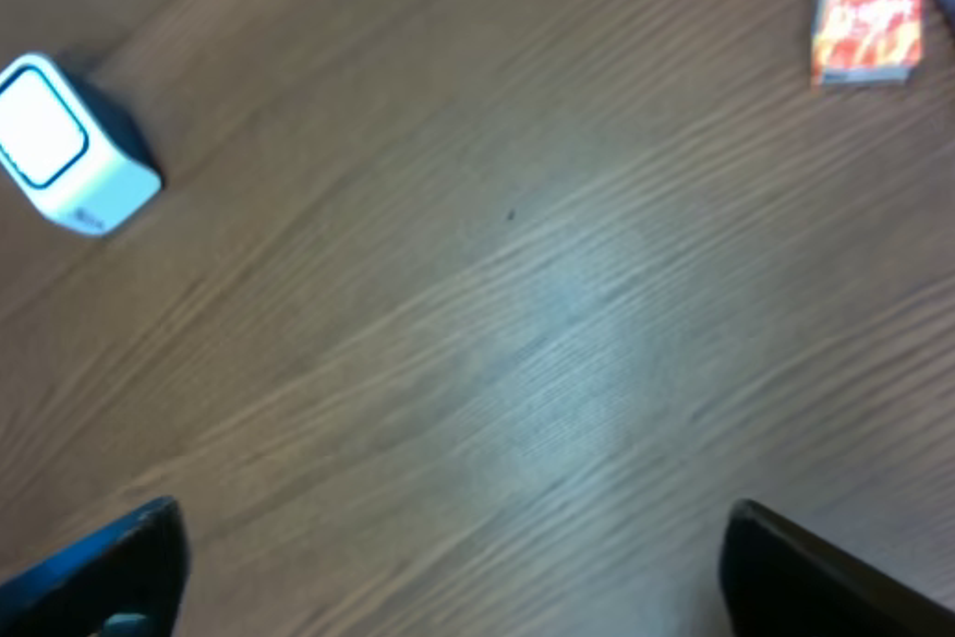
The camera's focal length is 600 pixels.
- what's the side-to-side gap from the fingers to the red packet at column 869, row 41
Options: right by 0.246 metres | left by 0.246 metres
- right by 0.246 metres
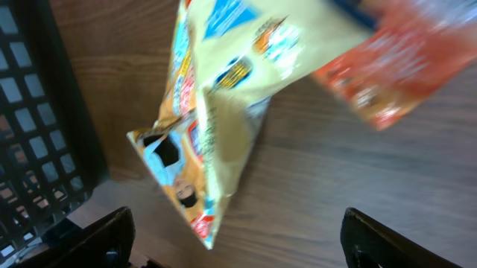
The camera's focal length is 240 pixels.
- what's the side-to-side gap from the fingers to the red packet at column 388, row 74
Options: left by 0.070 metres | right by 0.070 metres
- right by 0.070 metres
